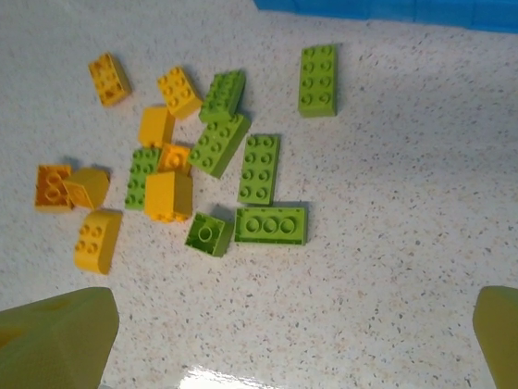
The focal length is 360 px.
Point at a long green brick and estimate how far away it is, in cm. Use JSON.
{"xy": [317, 81], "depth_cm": 32.7}
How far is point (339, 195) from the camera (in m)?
0.314
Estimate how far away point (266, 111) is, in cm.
35.7
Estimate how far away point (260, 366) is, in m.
0.298
